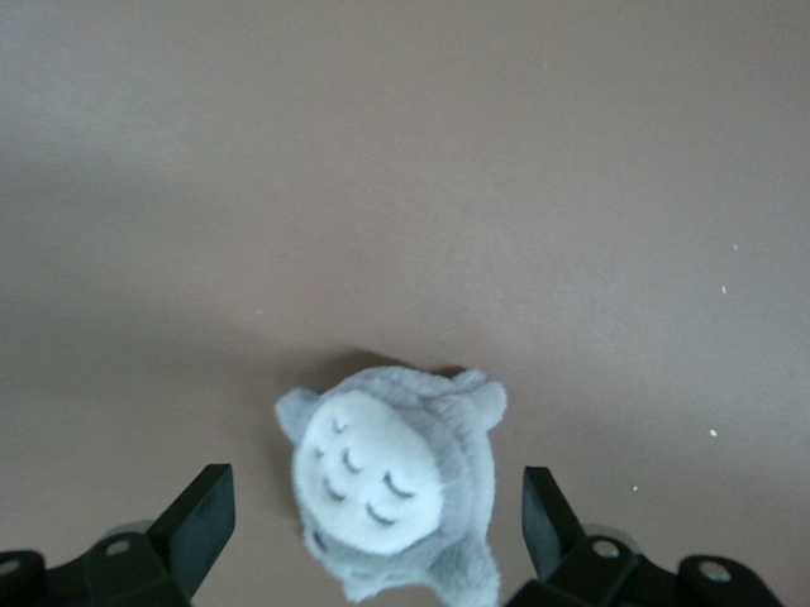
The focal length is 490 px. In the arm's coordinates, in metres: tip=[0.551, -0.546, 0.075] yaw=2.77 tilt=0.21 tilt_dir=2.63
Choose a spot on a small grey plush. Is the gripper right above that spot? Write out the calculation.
Small grey plush: at (389, 479)
Going straight down, the gripper lands at: (372, 475)
Offset right in the picture ≈ 0.005 m
Offset up in the picture ≈ -0.002 m
Picture right, in the arm's axes = (cos(yaw), sin(yaw)) = (cos(2.77), sin(2.77)) = (-0.932, 0.363)
Picture up, in the arm's axes = (-sin(yaw), cos(yaw)) = (-0.363, -0.932)
Move = offset right × picture right + offset up × picture up = 0.005 × (-0.932, 0.363) + (-0.002) × (-0.363, -0.932) = (-0.004, 0.004) m
Goal = tip + move = (0.551, -0.546) + (-0.004, 0.004) = (0.547, -0.542) m
Length of the move = √((-0.004)² + 0.004²) = 0.006 m
Lined up (within 0.02 m)? 0.006 < 0.02, so yes
